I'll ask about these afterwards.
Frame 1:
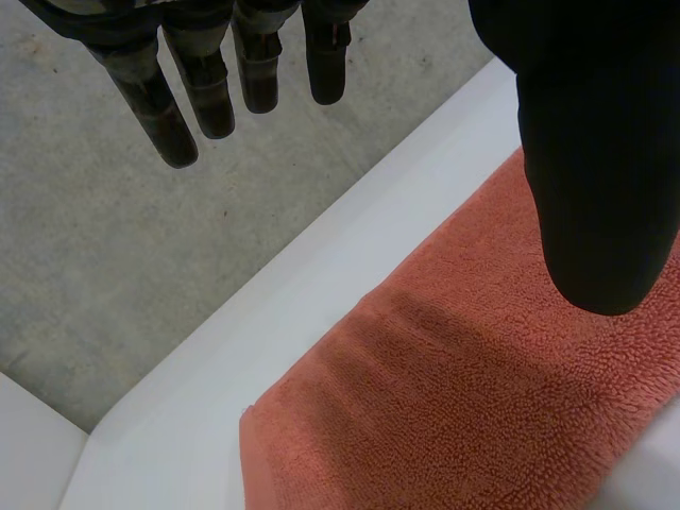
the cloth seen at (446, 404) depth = 19.8 cm
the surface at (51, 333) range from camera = 57.0 cm
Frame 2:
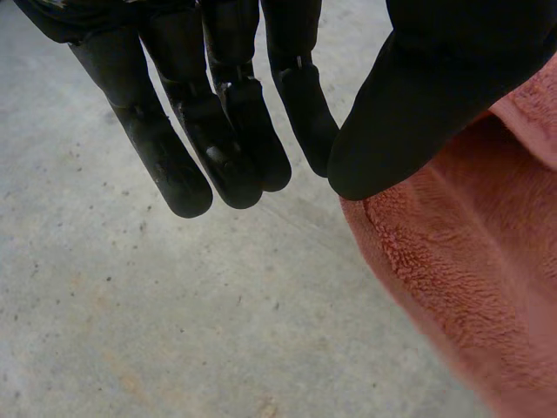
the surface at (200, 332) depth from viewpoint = 51.3 cm
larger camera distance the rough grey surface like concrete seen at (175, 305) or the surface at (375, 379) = The rough grey surface like concrete seen at (175, 305)
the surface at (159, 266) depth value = 57.0 cm
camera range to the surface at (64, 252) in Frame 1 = 56.2 cm
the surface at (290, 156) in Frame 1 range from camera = 64.8 cm
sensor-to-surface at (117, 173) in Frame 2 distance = 66.9 cm
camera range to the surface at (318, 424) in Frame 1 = 25.2 cm
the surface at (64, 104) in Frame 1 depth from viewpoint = 53.8 cm
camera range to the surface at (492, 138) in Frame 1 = 42.7 cm
